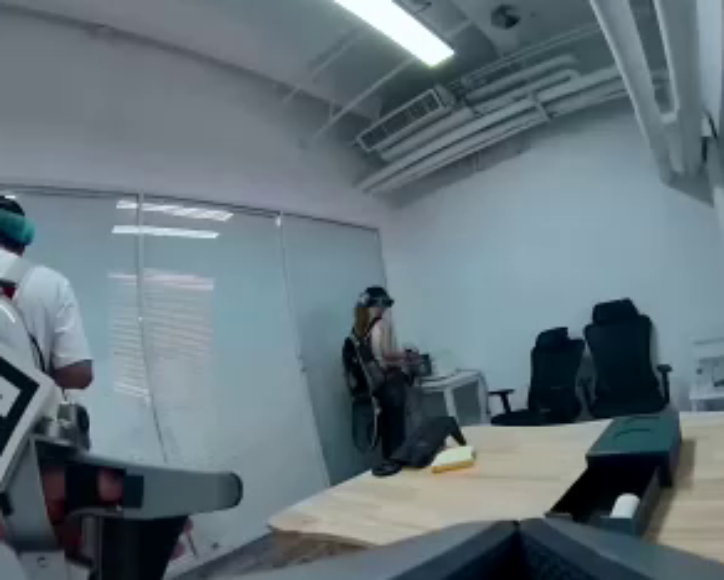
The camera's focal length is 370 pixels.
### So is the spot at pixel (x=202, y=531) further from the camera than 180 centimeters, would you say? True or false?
True.

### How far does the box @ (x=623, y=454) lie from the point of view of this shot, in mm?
472 millimeters from the camera.

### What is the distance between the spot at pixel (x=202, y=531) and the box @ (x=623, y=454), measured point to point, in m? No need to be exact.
Just about 2.94 meters.

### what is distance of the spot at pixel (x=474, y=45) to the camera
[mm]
About 2829 millimeters from the camera.

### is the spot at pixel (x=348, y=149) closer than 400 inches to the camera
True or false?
True.

